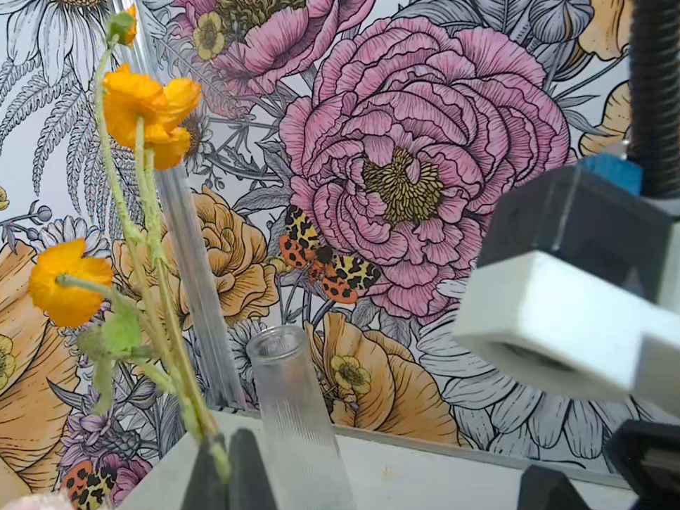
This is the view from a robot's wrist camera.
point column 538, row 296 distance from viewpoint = 12.3cm
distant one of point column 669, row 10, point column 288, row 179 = Point column 288, row 179
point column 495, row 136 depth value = 57.2cm
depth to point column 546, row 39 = 52.3cm
